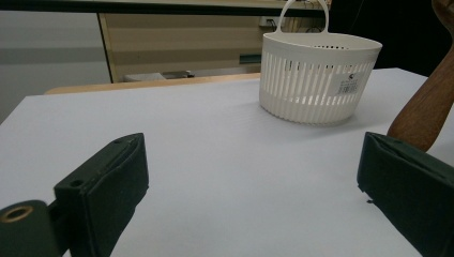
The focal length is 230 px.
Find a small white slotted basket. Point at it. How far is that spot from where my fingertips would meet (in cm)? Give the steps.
Where the fingertips would meet: at (247, 143), depth ≈ 11.4 cm
Small white slotted basket: at (317, 64), depth ≈ 26.6 cm
Ahead = object depth - fingertip depth = 26.6 - 11.4 = 15.2 cm
Right of the fingertips ≈ 9.4 cm
Down from the fingertips ≈ -8.1 cm
Straight-line distance = sqrt(ahead^2 + right^2 + down^2) = sqrt(15.2^2 + 9.4^2 + (-8.1)^2) = 19.6 cm
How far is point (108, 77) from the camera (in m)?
1.291
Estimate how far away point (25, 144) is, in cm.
24.5
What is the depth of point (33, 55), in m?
1.106
